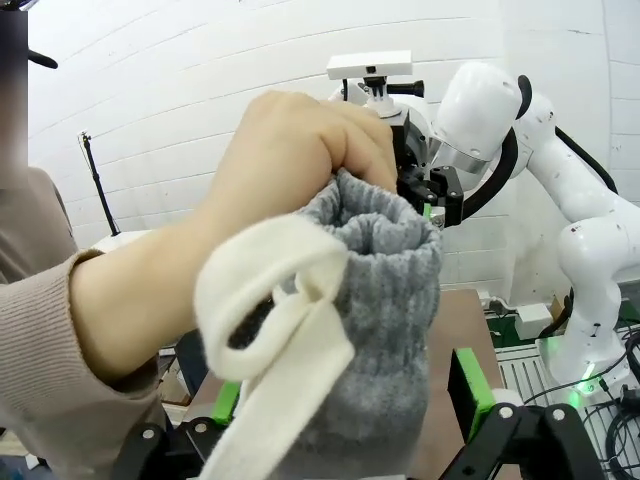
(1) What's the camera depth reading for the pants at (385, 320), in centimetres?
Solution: The camera is 8.5 centimeters from the pants at (385, 320).
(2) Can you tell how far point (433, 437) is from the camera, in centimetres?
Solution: Its depth is about 49.6 centimeters.
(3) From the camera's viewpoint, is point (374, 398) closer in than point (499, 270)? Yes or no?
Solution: Yes.
